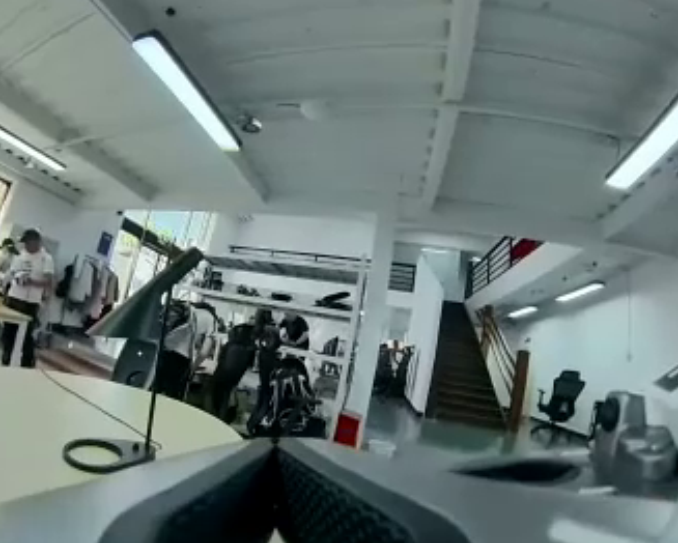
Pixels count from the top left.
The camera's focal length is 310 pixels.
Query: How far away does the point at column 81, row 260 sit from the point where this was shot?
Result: 134.6 in
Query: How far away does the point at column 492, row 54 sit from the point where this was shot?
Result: 58.3 in
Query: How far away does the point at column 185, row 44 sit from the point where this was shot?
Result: 57.3 in
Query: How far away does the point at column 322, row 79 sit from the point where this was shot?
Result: 69.7 in
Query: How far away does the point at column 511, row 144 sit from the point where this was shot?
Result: 84.8 in
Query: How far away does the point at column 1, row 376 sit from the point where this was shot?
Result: 21.1 in
